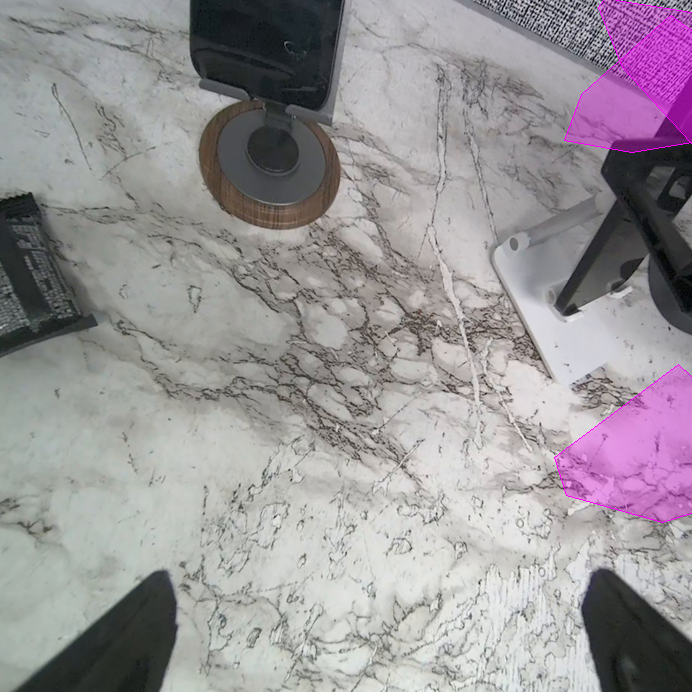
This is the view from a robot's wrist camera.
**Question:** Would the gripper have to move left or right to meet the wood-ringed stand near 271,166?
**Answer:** Left.

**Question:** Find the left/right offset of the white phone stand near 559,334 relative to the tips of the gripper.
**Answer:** Right by 14.0 centimeters.

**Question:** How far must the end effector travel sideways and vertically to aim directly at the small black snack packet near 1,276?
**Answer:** Left by 18.2 centimeters / up by 2.8 centimeters.

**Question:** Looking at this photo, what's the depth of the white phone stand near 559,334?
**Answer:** 31.5 centimeters.

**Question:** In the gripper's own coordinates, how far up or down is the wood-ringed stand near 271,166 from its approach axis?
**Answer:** Up by 6.9 centimeters.

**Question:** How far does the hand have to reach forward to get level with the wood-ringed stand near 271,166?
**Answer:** 23.9 centimeters.

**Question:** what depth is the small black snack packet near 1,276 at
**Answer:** 20.5 centimeters.

